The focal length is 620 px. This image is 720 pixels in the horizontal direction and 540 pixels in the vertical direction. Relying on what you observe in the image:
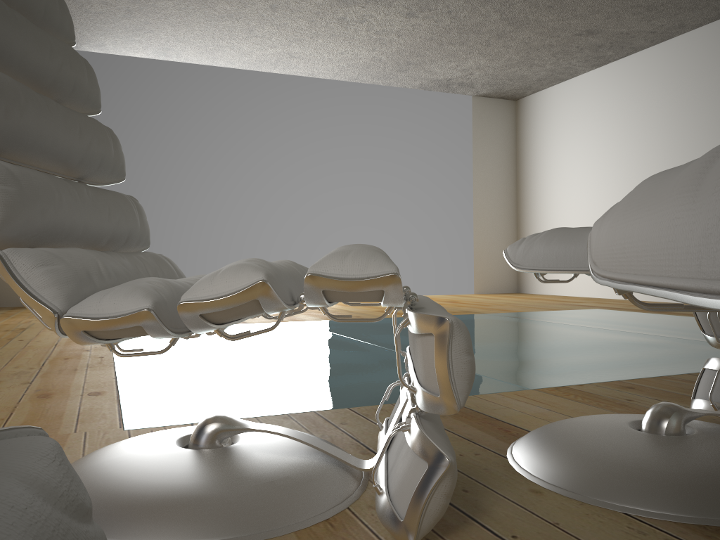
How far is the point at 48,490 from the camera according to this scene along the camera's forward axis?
21cm

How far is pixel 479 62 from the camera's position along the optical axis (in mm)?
6422

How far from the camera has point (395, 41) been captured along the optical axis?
580 centimetres

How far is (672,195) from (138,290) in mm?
687

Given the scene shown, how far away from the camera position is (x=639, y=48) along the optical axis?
6.03 m

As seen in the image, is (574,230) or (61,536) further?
(574,230)

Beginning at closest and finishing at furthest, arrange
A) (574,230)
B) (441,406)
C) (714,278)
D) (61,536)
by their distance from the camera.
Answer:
(61,536) < (714,278) < (441,406) < (574,230)

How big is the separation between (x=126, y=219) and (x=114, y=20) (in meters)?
4.79

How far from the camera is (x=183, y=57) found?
622 centimetres

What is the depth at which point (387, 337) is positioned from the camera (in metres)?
3.15

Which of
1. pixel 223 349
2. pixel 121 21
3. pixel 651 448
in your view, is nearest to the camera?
pixel 651 448

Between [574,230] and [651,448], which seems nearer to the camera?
[651,448]

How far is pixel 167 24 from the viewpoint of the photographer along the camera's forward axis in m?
5.38

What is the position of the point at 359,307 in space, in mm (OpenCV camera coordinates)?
(-3, 485, 5365)

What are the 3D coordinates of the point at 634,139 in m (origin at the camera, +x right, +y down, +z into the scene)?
(2.72, -1.11, 6.18)

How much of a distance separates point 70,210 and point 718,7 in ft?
18.5

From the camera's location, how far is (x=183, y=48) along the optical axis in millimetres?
5954

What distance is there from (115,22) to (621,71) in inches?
191

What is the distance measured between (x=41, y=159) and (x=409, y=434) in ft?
2.50

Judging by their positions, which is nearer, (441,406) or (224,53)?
(441,406)

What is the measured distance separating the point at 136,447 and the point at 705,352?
7.62 feet

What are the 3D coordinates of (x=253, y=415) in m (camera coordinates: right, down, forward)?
(-0.26, 0.40, 1.52)

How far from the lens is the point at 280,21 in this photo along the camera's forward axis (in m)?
5.32
